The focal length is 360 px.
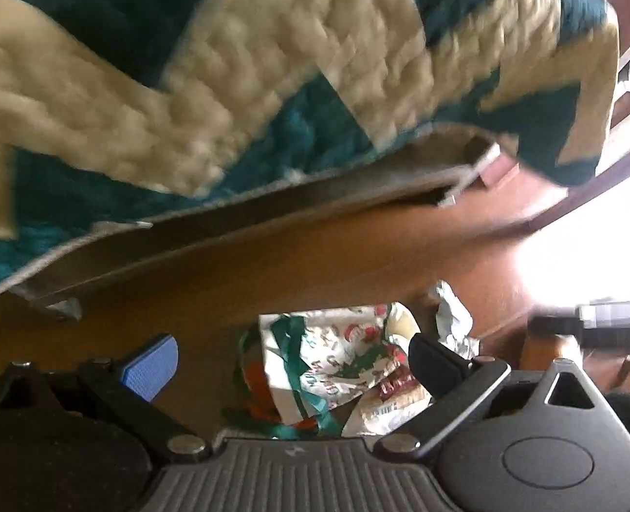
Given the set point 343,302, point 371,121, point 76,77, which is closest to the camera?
point 76,77

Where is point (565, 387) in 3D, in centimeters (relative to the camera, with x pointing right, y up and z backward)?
(7.1, -3.7, -8.0)

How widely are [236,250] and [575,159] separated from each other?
17.39 inches

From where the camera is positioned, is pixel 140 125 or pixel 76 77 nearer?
pixel 76 77

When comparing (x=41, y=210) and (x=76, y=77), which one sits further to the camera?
(x=41, y=210)

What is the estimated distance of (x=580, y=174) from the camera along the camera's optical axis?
0.366m

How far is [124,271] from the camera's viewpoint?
0.332m

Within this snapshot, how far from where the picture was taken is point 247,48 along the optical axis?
0.134 m

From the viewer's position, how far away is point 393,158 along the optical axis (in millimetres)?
410

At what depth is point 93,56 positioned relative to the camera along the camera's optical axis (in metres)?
0.103

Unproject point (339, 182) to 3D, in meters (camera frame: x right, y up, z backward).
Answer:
(0.027, 0.079, -0.389)

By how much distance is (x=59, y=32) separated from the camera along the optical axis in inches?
3.45

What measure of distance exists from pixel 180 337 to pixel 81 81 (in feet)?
1.145

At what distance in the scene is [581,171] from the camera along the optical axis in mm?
362

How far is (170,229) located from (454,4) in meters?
0.312

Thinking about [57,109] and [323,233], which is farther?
[323,233]

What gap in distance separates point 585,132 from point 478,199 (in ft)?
0.821

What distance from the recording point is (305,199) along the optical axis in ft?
1.245

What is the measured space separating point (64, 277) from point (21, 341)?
17.1 cm

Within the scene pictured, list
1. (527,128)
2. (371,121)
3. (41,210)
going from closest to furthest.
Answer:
1. (41,210)
2. (371,121)
3. (527,128)

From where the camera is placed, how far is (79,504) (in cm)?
3.7

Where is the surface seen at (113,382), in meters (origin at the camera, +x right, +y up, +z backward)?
(-0.051, -0.033, -0.079)

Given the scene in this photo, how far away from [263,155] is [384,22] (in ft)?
0.354
